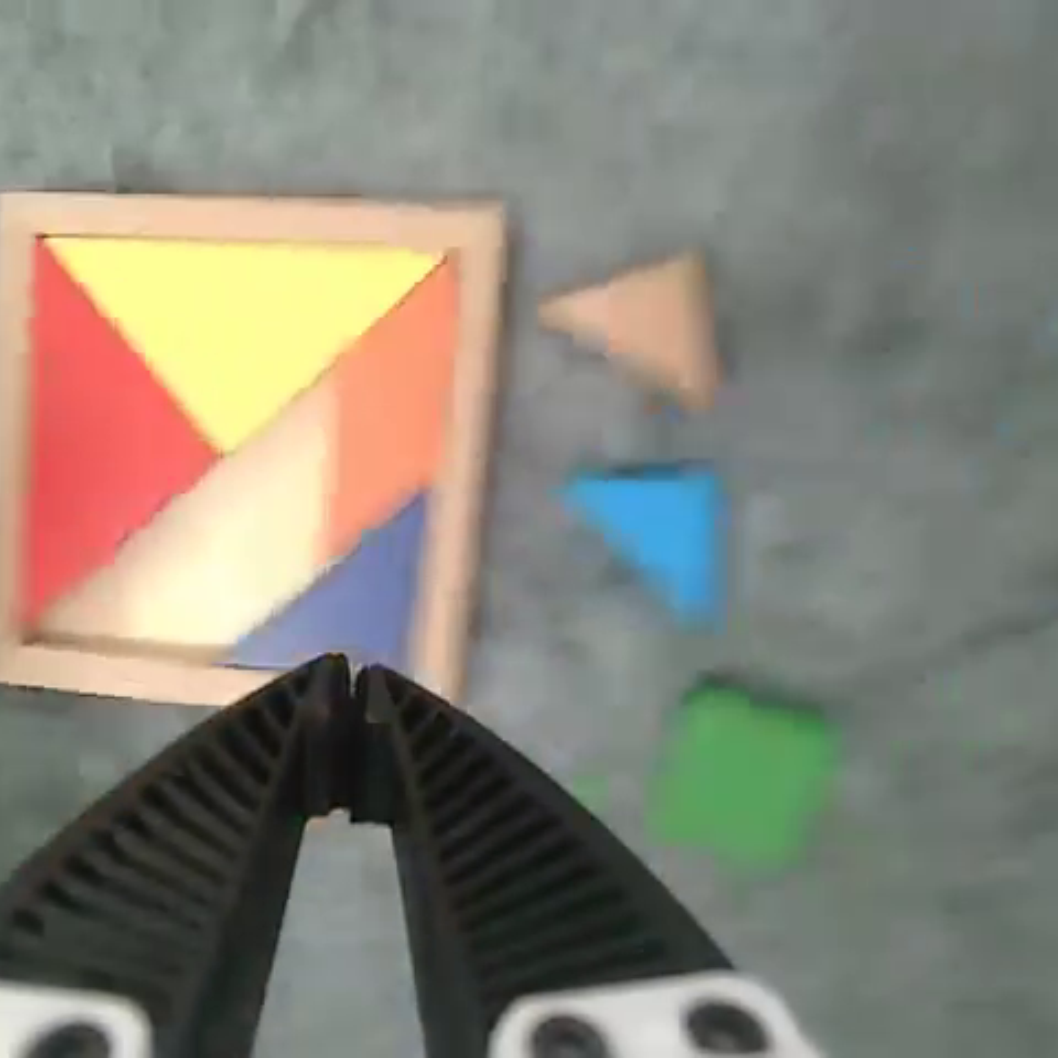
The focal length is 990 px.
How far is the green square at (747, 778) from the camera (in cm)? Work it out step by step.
True size ≈ 3.7 cm
Opposite edges: (667, 754), (823, 802)
Apparent size = √((823 − 667)² + (802 − 754)²) = 163 px
Distance from the camera = focal length × true size / apparent size = 990 × 3.7 / 163 = 22.5 cm
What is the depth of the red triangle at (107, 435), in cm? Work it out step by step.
True size ≈ 4.3 cm
Opposite edges: (29, 432), (203, 439)
Apparent size = √((203 − 29)² + (439 − 432)²) = 174 px
Distance from the camera = focal length × true size / apparent size = 990 × 4.3 / 174 = 24.5 cm
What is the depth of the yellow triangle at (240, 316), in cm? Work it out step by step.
True size ≈ 4.7 cm
Opposite edges: (236, 446), (243, 244)
Apparent size = √((243 − 236)² + (446 − 244)²) = 202 px
Distance from the camera = focal length × true size / apparent size = 990 × 4.7 / 202 = 23.0 cm
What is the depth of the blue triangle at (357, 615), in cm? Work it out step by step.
True size ≈ 2.9 cm
Opposite edges: (324, 576), (402, 668)
Apparent size = √((402 − 324)² + (668 − 576)²) = 121 px
Distance from the camera = focal length × true size / apparent size = 990 × 2.9 / 121 = 23.7 cm
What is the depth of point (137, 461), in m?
0.24
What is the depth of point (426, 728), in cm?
11.3
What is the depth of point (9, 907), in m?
0.08
